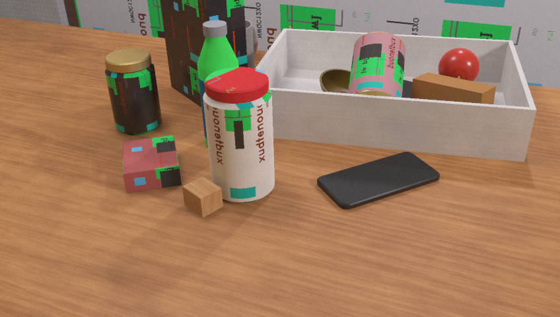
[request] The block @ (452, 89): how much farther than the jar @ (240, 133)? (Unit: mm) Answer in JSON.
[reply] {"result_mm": 147}
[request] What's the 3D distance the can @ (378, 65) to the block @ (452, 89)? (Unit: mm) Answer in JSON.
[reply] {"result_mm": 105}
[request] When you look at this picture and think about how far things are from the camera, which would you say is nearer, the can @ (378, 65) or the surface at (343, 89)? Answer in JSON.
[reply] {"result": "can @ (378, 65)"}
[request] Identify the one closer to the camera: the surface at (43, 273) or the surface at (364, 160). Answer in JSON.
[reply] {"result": "surface at (43, 273)"}
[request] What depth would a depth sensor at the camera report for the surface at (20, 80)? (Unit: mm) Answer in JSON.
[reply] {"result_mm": 1005}
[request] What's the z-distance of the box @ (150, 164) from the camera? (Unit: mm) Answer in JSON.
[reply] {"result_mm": 692}
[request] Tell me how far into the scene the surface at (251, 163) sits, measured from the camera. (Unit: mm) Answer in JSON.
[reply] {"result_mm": 634}
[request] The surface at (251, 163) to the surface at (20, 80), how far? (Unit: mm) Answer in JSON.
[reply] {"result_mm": 588}
